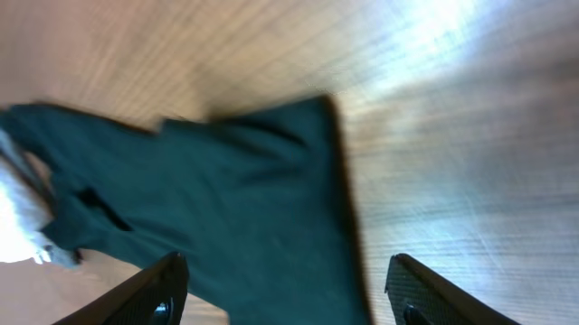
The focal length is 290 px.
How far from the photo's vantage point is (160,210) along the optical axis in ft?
0.930

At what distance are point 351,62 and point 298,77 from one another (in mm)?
32

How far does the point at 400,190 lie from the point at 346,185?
3.1 cm

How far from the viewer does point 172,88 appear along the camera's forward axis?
231mm

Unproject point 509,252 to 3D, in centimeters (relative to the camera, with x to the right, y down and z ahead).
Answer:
(10.5, 4.3, 13.7)

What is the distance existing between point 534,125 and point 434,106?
3.7cm

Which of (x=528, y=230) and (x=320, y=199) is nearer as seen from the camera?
(x=528, y=230)

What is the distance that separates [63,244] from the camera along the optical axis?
40.6 cm

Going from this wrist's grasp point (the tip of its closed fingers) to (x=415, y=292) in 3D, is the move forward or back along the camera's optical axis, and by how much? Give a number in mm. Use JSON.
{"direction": "back", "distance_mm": 19}

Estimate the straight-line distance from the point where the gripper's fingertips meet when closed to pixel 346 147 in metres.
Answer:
0.089

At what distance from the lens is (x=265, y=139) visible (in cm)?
18.2

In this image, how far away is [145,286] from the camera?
0.226 ft

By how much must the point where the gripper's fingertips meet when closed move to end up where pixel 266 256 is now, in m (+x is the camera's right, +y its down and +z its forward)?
(-0.015, 0.036, 0.123)

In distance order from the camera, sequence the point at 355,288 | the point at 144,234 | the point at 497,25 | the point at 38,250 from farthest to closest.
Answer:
the point at 38,250
the point at 144,234
the point at 355,288
the point at 497,25

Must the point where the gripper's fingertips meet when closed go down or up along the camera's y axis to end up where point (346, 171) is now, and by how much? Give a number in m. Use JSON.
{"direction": "up", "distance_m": 0.029}

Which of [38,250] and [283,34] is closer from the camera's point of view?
[283,34]

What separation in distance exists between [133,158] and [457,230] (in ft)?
0.907

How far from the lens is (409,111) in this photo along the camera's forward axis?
0.458ft

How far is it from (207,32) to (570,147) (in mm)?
195

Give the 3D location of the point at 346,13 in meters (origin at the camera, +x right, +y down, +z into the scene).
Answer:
(0.028, -0.070, 0.139)

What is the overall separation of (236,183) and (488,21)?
163 mm

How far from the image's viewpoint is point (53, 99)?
367 millimetres

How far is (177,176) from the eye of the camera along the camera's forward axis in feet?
0.807

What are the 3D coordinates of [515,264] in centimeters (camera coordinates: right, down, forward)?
(10.8, 4.9, 13.8)

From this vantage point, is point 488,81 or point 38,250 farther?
point 38,250

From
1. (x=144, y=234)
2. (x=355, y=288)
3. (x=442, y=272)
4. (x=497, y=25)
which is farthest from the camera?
(x=144, y=234)

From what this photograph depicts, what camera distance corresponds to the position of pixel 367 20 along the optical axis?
0.135 m
